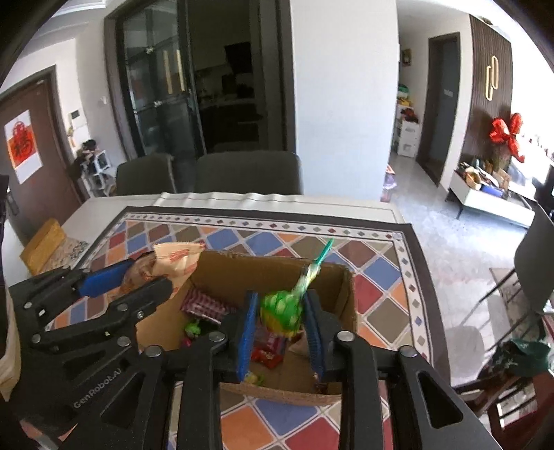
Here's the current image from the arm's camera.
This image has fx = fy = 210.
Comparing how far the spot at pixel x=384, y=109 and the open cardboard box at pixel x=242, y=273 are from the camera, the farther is the spot at pixel x=384, y=109.
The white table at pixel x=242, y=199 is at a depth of sixty-two centimetres.
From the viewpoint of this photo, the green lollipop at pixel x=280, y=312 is ten centimetres away.
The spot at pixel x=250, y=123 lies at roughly two hundred eighty-five centimetres from the camera.
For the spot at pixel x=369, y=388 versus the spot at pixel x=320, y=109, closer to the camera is the spot at pixel x=369, y=388.
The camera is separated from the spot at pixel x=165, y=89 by one hundred fourteen centimetres.
